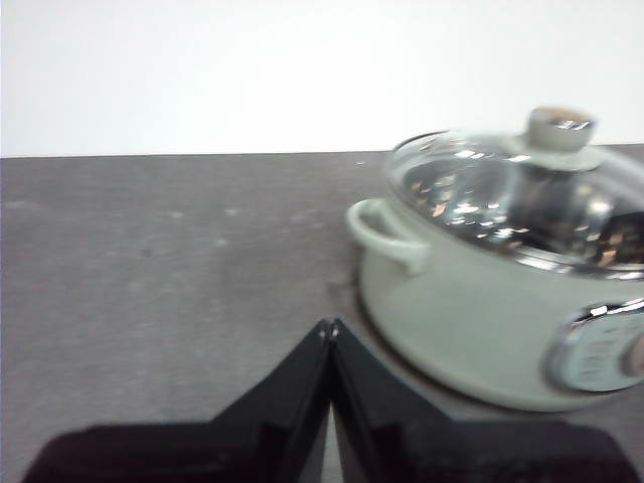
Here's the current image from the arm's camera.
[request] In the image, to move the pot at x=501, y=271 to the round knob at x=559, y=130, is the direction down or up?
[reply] up
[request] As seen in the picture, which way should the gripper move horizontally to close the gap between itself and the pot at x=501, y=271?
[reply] right
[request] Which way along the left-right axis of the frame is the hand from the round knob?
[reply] left
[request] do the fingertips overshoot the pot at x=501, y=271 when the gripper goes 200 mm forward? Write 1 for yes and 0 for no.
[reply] 1
